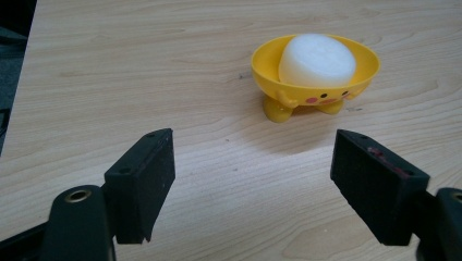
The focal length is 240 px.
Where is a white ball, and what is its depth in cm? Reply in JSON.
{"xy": [318, 62], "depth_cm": 20.1}
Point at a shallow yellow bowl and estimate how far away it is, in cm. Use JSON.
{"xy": [288, 96], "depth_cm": 20.2}
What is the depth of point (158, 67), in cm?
26.8
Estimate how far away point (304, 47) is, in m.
0.210
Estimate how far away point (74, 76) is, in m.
0.247
